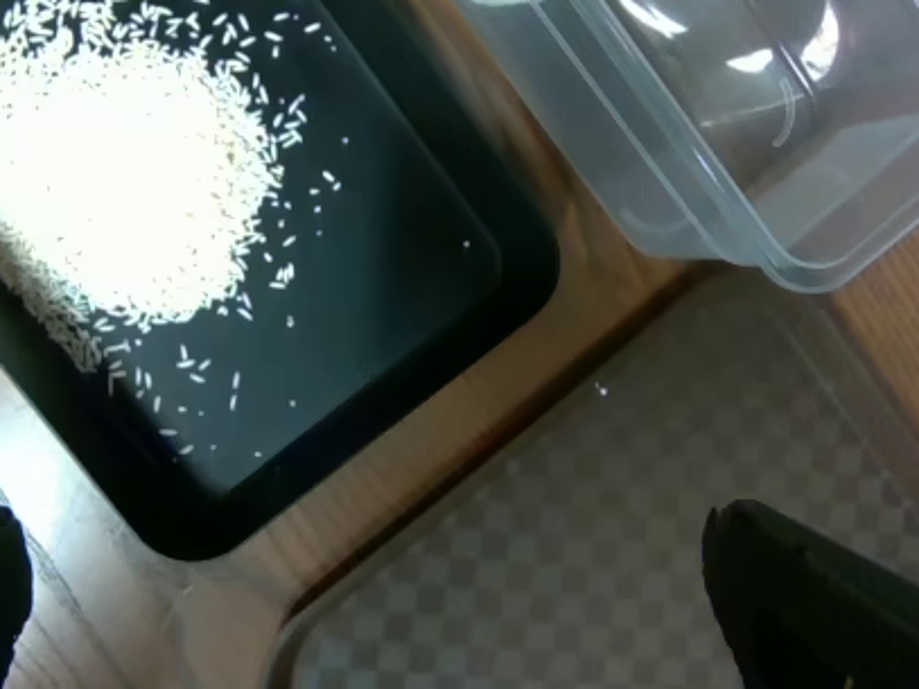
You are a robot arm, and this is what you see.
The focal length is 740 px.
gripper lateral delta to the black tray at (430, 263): right: 28 mm
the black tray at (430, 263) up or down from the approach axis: down
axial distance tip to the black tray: 210 mm
